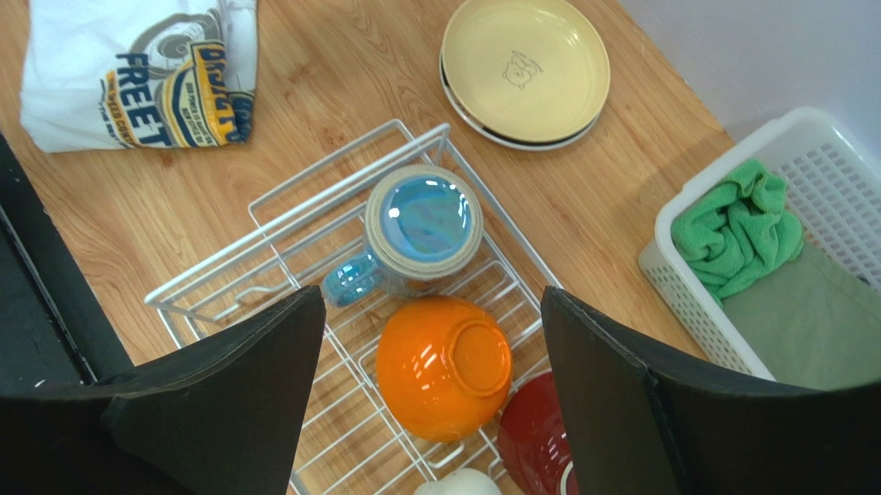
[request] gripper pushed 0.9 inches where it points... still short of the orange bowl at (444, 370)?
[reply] yes
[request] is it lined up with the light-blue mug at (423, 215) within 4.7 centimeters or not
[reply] no
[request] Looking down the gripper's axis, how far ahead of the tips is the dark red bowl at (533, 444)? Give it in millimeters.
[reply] 11 millimeters.
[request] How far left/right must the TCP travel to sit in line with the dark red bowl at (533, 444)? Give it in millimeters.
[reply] Roughly 73 millimeters right for the dark red bowl at (533, 444).
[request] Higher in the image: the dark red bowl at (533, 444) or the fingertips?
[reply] The fingertips are higher in the image.
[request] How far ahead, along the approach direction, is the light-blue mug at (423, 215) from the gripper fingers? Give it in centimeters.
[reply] About 13.1 centimeters.
